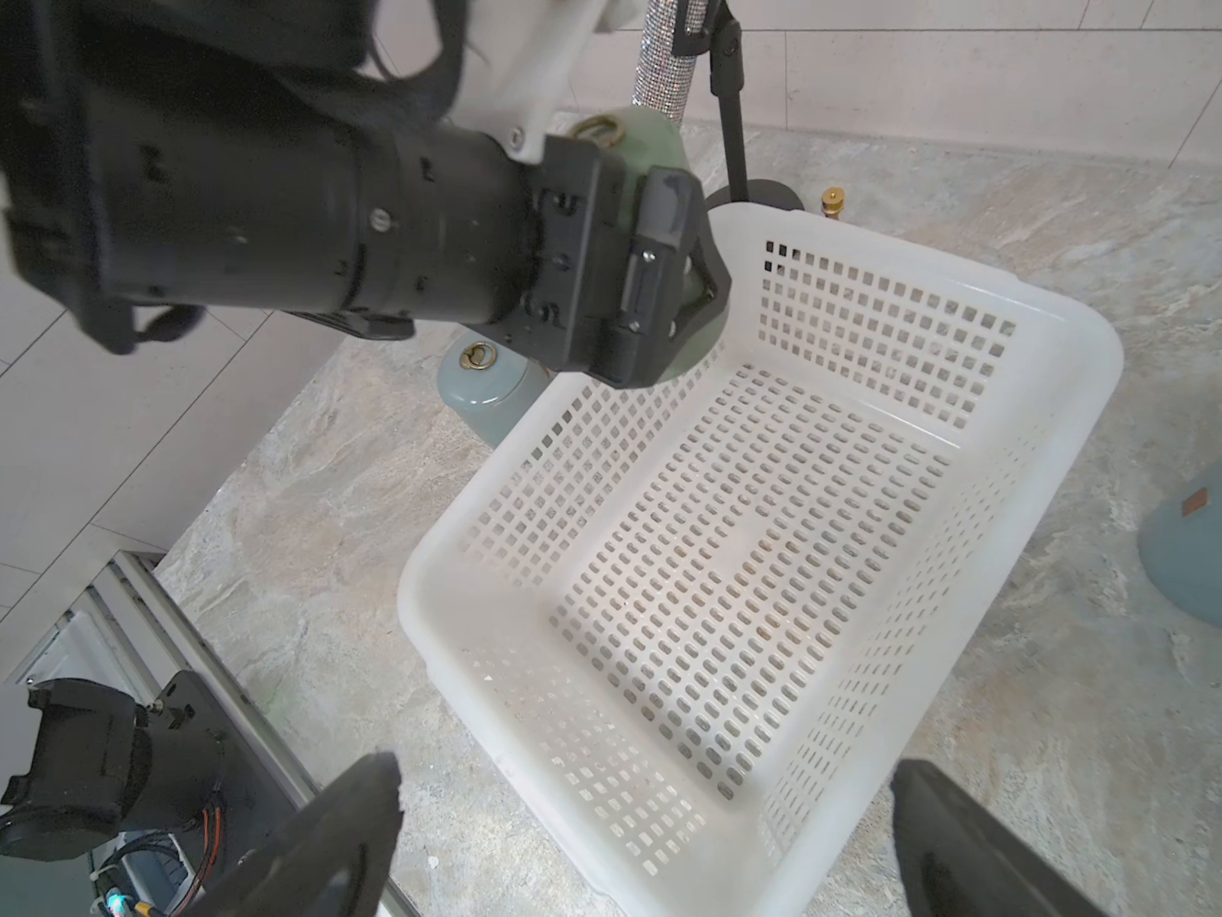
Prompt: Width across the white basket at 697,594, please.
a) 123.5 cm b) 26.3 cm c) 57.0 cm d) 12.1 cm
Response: b

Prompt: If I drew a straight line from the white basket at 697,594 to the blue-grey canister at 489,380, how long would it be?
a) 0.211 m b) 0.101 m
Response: a

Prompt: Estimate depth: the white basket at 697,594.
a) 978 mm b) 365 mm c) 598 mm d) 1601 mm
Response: b

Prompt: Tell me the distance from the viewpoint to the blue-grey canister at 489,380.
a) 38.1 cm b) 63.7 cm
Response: a

